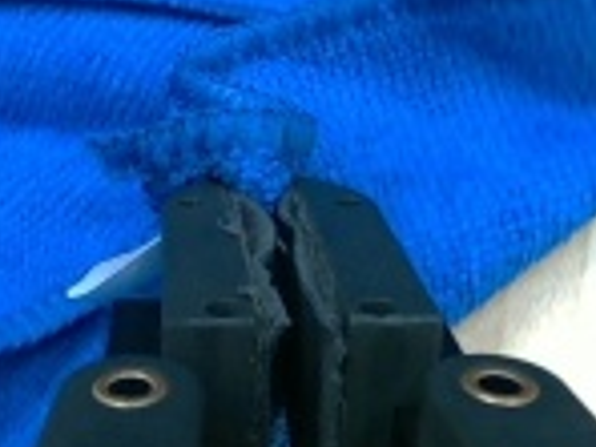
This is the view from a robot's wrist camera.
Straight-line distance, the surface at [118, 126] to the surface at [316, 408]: 0.070 m.
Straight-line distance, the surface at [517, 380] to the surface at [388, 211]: 0.048 m.
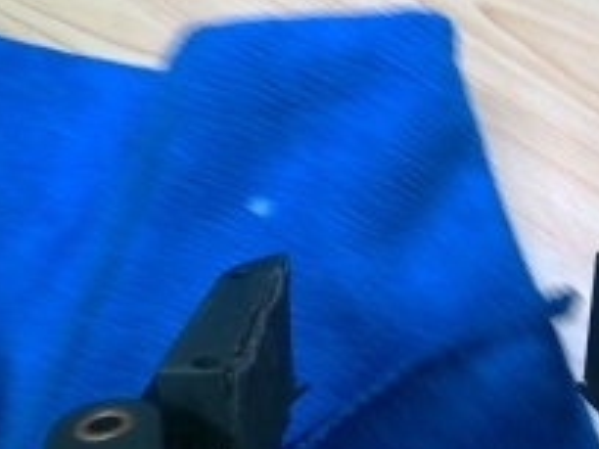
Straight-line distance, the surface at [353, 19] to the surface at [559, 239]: 0.068 m.
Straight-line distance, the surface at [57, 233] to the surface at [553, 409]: 0.117 m.
